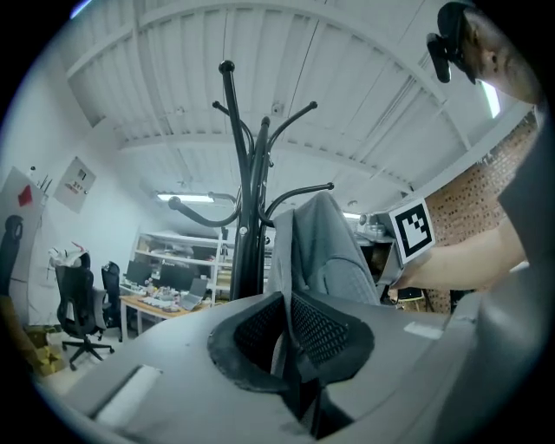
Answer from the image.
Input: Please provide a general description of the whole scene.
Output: The photo shows a bright indoor workspace with a white ceiling, seen through a wide-angle lens with a gripper in the foreground. A black stand with curved arms is near the centre beside grey fabric, and a person wearing a dark cap is partly visible on the right. Desks, office chairs and shelves appear in the background.
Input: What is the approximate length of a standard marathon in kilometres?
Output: About 42.2 kilometres
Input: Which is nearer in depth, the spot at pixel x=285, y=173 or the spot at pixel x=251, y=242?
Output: spot at pixel x=251, y=242
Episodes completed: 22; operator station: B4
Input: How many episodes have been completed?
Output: 22 episodes
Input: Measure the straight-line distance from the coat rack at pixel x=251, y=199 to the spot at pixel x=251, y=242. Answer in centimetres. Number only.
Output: 6.9
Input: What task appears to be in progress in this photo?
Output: A grey piece of fabric appears to be being hung on, or taken from, a black stand with curved arms.
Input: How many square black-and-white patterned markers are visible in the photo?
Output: There is one such marker visible.
